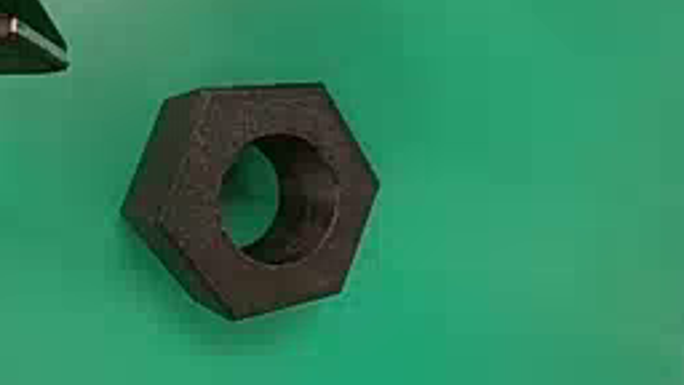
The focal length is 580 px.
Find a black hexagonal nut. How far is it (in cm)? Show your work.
Pixel: (276, 274)
Edges: (211, 306), (293, 85)
Size in pixels = √((293 - 211)² + (306 - 85)²) = 236 px
Actual size ≈ 8.8 cm
Depth = focal length · actual size / size in pixels = 580 · 8.8 / 236 = 21.6 cm
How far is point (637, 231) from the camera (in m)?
0.444
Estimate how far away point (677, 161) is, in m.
0.461
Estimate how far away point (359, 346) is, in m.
0.314
